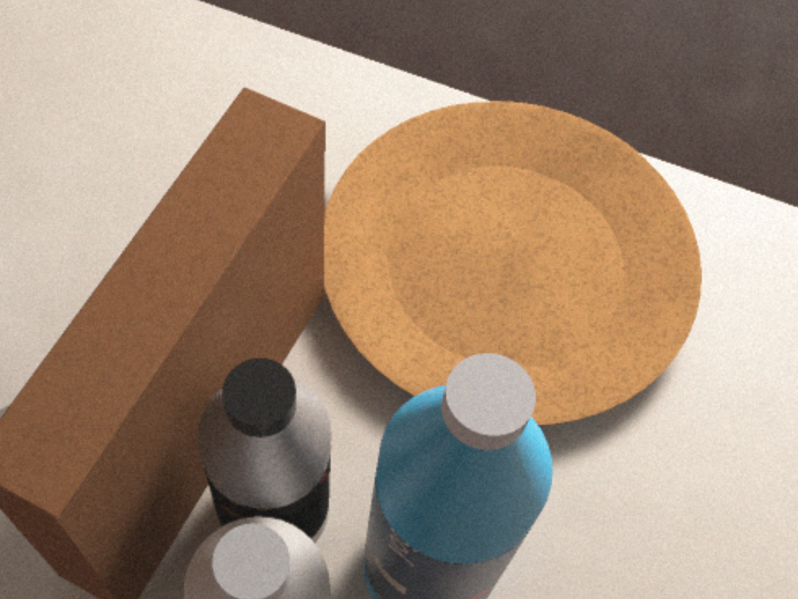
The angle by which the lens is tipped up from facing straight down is 30°.
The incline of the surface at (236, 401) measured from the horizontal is 1°.
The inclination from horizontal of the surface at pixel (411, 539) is 90°.
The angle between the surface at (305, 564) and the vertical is 33°.
